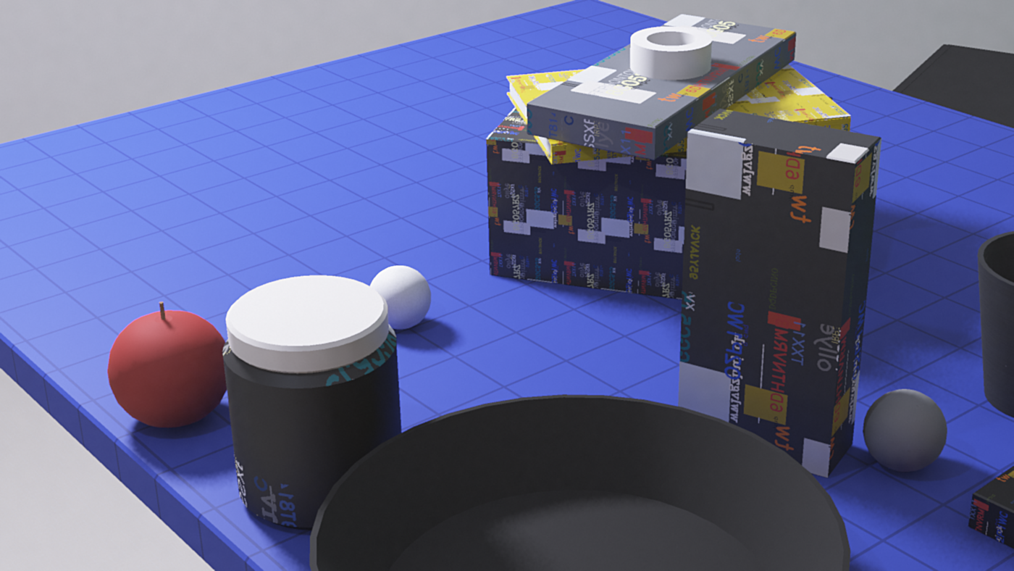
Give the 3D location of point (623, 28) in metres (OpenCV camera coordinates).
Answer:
(0.115, -0.253, 1.522)

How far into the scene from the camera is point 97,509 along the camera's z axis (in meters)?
2.46

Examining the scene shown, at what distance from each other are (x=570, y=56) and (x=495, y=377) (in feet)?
1.98

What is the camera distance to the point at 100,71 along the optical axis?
3.39m

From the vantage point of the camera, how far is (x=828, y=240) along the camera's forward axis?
75.1 centimetres

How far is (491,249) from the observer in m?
1.02

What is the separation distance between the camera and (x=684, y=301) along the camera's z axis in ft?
2.65

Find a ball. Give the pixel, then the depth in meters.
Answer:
[403, 296], 0.941 meters

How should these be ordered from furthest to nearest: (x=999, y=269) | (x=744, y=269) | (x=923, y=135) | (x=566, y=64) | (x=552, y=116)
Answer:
(x=566, y=64) > (x=923, y=135) > (x=552, y=116) > (x=999, y=269) > (x=744, y=269)

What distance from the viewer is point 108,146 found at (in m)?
1.26

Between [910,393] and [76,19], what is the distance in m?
2.84

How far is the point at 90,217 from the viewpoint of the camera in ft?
3.71

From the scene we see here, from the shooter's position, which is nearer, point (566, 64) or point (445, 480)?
point (445, 480)

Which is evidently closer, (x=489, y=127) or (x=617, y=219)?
(x=617, y=219)

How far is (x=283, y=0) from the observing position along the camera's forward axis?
3.42m

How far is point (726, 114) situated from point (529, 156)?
217 mm

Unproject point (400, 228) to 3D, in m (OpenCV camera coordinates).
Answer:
(-0.076, -0.041, 1.102)

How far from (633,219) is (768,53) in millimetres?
155
